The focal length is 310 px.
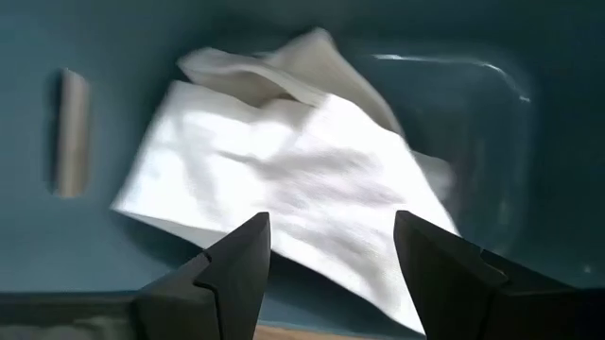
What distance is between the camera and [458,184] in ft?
0.67

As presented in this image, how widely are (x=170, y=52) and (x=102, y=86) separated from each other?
0.170ft

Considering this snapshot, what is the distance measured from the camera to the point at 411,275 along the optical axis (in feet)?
0.30

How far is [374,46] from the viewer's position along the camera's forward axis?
202mm

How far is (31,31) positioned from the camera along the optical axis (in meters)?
0.13

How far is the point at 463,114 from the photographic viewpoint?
0.20m

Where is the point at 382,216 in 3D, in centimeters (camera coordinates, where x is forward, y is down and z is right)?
(15.0, 2.2, 3.6)

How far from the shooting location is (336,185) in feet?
0.50

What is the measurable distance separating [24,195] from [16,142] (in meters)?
0.02

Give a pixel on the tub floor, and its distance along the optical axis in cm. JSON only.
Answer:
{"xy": [95, 246], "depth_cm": 16.1}

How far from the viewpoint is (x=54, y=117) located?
0.14 meters

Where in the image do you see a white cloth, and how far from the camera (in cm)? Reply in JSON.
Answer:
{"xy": [283, 189], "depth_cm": 15.7}

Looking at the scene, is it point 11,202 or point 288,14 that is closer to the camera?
point 11,202

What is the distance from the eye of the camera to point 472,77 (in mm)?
201

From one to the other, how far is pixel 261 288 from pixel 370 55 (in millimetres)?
171

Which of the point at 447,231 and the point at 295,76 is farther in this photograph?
the point at 295,76

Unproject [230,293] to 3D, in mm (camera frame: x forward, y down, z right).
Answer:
(64, 26, -17)

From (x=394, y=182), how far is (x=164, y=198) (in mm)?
120
